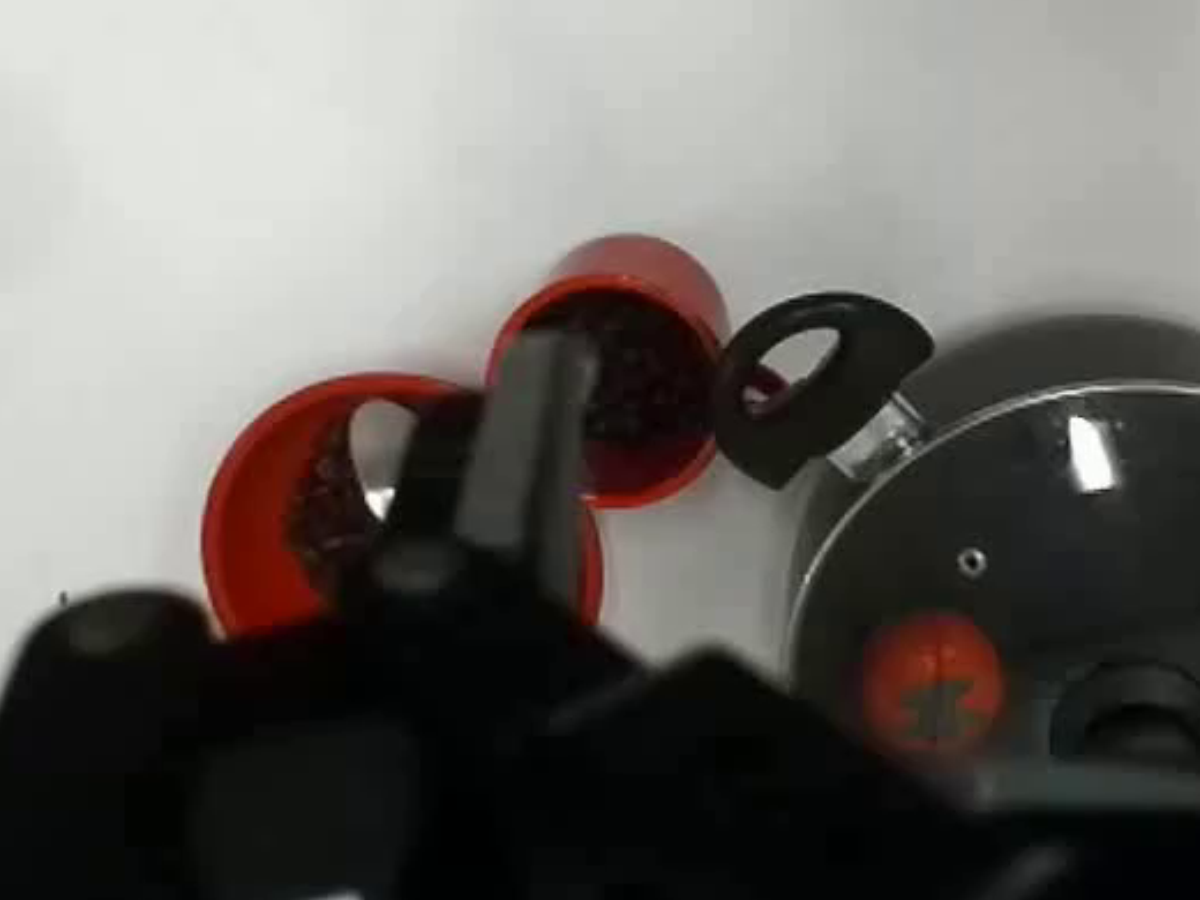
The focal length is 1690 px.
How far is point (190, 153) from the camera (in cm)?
70.0
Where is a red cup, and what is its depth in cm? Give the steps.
Location: (628, 289)
Edge pixels: (553, 268), (710, 462)
Apparent size = √((710 - 553)² + (462 - 268)²) = 250 px
Real size ≈ 9.6 cm
Distance = focal length × real size / apparent size = 1690 × 9.6 / 250 = 64.9 cm
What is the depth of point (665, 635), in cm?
74.1
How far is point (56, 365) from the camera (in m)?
0.73
